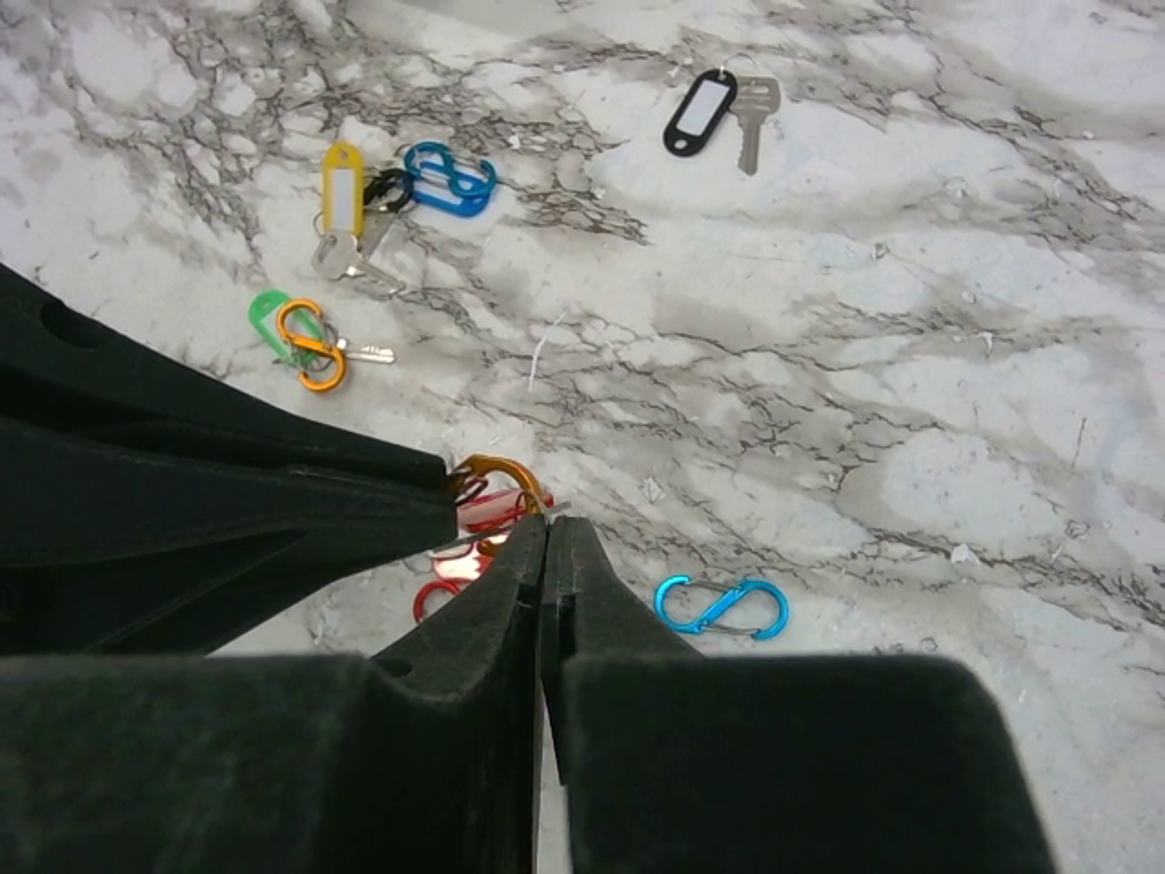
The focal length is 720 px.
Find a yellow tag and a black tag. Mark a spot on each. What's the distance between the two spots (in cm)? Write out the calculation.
Yellow tag: at (341, 162), depth ≈ 35.4 cm
Black tag: at (710, 95), depth ≈ 34.4 cm
Gap in the image plane ≈ 18.4 cm
Depth gap = 35.4 - 34.4 = 1.0 cm
Distance = √(gap in the image plane² + depth gap²) = √(18.4² + 1.0²) = 18.4 cm
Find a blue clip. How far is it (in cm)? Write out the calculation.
Pixel: (738, 592)
Edge pixels: (654, 599), (788, 612)
Span in the image = √((788 - 654)² + (612 - 599)²) = 135 px
Actual span ≈ 5.2 cm
Depth = focal length × actual span / span in the image = 720 × 5.2 / 135 = 27.7 cm
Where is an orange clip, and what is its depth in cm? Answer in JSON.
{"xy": [297, 341], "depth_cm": 34.2}
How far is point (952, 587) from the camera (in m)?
0.273
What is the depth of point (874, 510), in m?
0.285
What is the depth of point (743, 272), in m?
0.321
